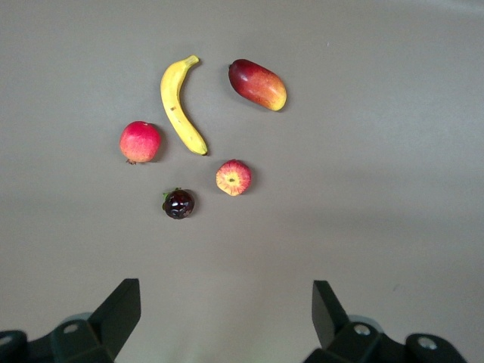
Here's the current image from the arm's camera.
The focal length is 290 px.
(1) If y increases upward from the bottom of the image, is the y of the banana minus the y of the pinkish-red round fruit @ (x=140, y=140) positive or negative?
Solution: Positive.
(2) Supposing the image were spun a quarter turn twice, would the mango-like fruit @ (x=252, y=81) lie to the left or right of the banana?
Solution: Left.
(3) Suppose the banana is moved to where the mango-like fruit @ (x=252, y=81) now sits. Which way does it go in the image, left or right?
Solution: Right.
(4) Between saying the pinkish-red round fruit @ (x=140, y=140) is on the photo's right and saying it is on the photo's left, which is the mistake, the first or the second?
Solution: The first.
